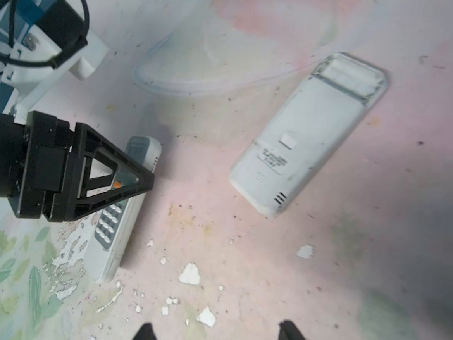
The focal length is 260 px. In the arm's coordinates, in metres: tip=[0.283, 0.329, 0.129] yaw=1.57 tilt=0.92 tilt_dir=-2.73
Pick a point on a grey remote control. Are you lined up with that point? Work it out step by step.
Grey remote control: at (112, 224)
Going straight down, the gripper lands at: (284, 311)
Offset right in the picture ≈ -0.145 m
Offset up in the picture ≈ 0.067 m
Picture right, in the arm's axes = (cos(yaw), sin(yaw)) = (cos(1.57), sin(1.57)) = (0.001, 1.000)
Picture up, in the arm's axes = (-sin(yaw), cos(yaw)) = (-1.000, 0.001)
Move = offset right · picture right + offset up · picture up = -0.145 · (0.001, 1.000) + 0.067 · (-1.000, 0.001) = (-0.067, -0.145) m
Goal = tip + move = (0.283, 0.329) + (-0.067, -0.145) = (0.216, 0.184) m
Length of the move = √((-0.067)² + (-0.145)²) = 0.160 m
Lined up (within 0.02 m)? 0.160 ≥ 0.02, so no
